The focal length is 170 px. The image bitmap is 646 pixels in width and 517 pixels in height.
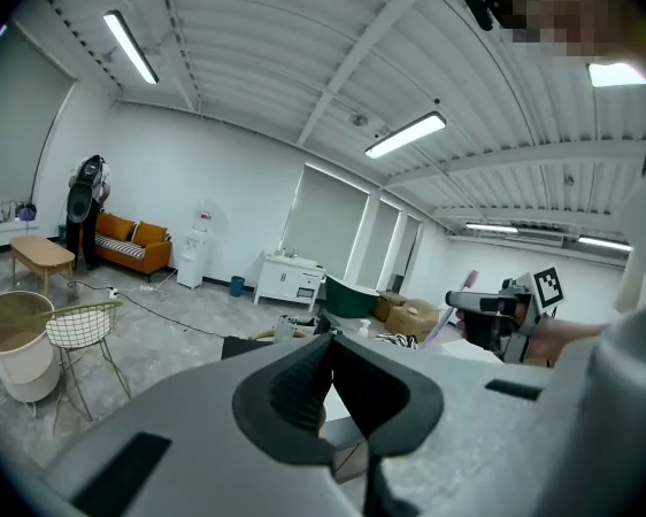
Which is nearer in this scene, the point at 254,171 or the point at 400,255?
the point at 254,171

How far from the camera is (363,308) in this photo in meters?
3.159

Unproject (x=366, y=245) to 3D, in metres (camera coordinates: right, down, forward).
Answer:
(0.907, -0.277, 3.572)

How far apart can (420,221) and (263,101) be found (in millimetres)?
4308

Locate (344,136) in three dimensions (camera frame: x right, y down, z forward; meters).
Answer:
(0.310, -1.826, 2.236)

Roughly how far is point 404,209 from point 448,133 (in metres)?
2.477

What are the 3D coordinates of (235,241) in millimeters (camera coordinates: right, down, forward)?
(-1440, -266, 2664)

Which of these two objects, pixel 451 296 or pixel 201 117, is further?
pixel 201 117

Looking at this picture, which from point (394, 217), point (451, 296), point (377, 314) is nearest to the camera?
point (451, 296)

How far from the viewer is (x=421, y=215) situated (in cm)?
408.9

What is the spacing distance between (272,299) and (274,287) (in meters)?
0.427

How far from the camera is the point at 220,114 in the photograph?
6.534 feet

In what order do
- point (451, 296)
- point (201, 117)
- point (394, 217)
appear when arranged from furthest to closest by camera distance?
point (394, 217) → point (201, 117) → point (451, 296)

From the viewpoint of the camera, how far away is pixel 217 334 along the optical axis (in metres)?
1.557

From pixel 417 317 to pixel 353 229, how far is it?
2.070 m

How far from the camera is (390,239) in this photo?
12.863ft

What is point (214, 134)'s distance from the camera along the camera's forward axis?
218.6 cm

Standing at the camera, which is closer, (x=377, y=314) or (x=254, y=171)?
(x=254, y=171)

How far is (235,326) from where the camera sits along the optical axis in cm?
180.1

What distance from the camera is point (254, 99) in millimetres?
1761

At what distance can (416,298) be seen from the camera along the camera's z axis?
4.419 meters

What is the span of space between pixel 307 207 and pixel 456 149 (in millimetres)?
2494

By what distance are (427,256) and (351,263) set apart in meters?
2.370
